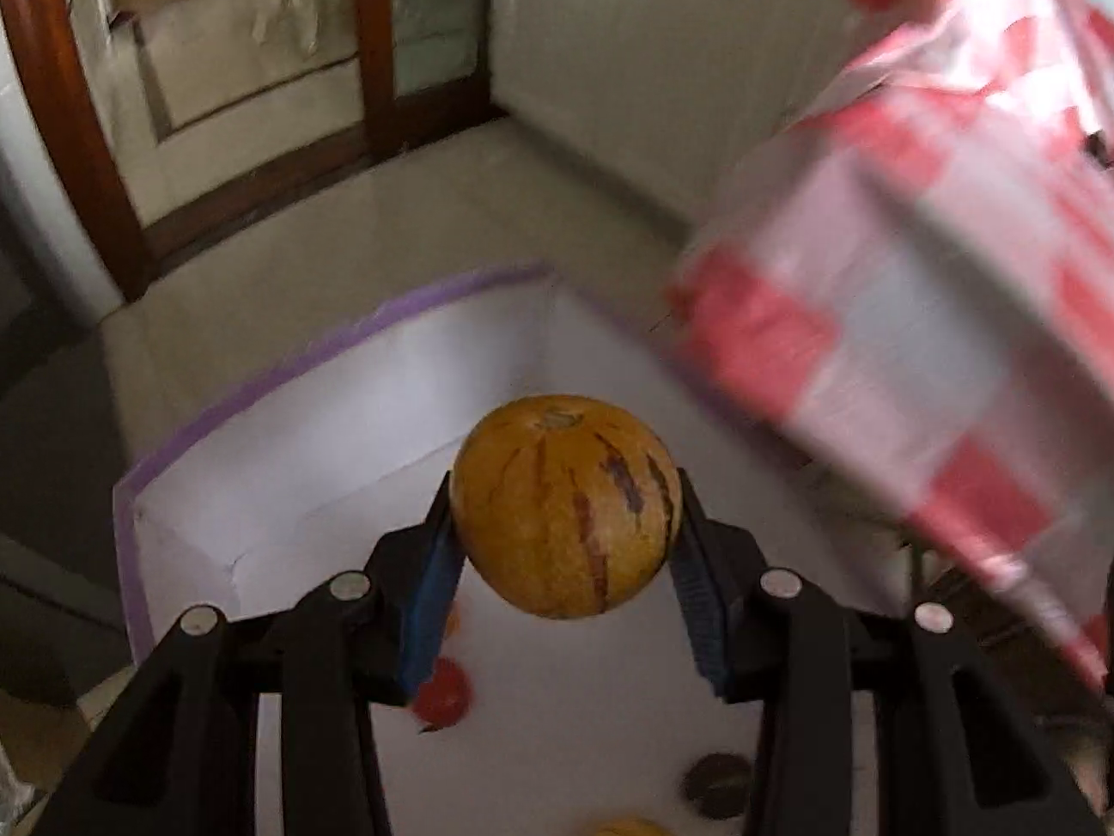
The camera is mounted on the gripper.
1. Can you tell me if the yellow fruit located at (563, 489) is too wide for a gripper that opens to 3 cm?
Yes.
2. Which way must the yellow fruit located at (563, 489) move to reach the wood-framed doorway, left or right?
Left.
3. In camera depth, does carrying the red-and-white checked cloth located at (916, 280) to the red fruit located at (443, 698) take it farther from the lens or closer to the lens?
Farther.
